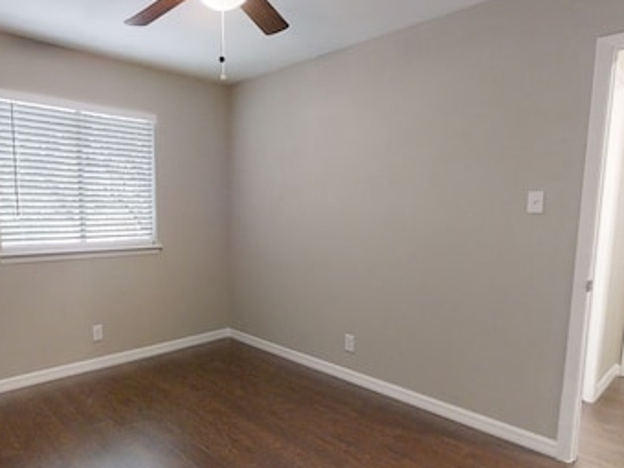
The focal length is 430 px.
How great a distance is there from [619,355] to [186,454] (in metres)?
3.45

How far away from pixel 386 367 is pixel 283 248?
131 cm

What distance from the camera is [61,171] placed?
10.0 feet

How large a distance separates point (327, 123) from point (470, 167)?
115 centimetres

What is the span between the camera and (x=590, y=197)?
2420mm

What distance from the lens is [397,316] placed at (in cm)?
314

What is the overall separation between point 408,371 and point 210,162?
2.52 meters

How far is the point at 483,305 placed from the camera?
2.77 metres

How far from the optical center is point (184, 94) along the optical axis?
12.6 feet

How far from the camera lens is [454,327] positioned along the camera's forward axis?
114 inches

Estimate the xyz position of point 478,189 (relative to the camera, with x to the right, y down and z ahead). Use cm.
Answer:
(93, -25, 277)

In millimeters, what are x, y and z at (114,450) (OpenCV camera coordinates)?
(-1093, 1195, 2193)

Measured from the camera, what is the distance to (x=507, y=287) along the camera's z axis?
2.69 metres

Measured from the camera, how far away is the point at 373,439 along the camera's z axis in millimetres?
2557

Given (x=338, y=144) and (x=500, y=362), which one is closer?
(x=500, y=362)

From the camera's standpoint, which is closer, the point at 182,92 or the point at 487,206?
the point at 487,206

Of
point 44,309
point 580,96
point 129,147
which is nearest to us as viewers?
point 580,96

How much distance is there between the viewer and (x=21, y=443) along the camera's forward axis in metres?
2.16

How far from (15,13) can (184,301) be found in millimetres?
2556

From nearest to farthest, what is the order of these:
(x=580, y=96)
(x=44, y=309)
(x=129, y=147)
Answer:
(x=580, y=96) < (x=44, y=309) < (x=129, y=147)

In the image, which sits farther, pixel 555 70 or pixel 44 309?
pixel 44 309

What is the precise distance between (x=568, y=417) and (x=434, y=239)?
117 centimetres

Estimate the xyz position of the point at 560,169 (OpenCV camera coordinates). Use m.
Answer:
(1.23, -0.32, 2.49)
